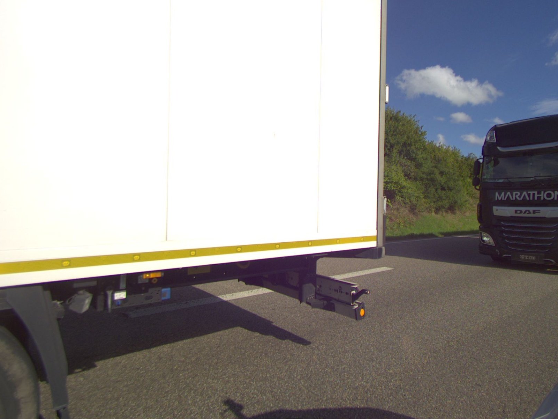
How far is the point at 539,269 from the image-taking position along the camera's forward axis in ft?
27.0

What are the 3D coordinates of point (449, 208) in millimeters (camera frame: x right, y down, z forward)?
(15877, -40, 31475)

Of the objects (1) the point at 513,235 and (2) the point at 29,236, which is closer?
(2) the point at 29,236

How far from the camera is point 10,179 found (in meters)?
1.61

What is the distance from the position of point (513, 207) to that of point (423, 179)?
76.8ft

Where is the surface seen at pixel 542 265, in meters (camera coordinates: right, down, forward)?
(6.81, 1.39, 8.62)

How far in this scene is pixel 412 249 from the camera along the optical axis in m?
12.0

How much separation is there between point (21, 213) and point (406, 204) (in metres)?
27.2

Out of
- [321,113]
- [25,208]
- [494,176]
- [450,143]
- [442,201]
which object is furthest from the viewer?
[450,143]

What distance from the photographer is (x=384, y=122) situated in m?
3.22

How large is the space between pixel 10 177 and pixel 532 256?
32.4 feet

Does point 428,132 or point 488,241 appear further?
point 428,132

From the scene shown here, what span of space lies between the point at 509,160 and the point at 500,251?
10.7 feet

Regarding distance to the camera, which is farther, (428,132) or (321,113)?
(428,132)

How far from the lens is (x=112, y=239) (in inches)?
73.2

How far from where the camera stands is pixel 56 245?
1702mm

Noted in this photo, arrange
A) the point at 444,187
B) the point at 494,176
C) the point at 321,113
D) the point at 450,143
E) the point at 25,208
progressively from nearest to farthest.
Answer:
the point at 25,208, the point at 321,113, the point at 494,176, the point at 444,187, the point at 450,143

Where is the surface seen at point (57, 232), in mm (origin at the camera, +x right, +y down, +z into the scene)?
(-1057, 103, 1716)

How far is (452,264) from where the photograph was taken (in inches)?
345

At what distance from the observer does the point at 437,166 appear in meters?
33.7

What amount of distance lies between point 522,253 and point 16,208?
9.91m

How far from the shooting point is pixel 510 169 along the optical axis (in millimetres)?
9346

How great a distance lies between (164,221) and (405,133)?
32236mm
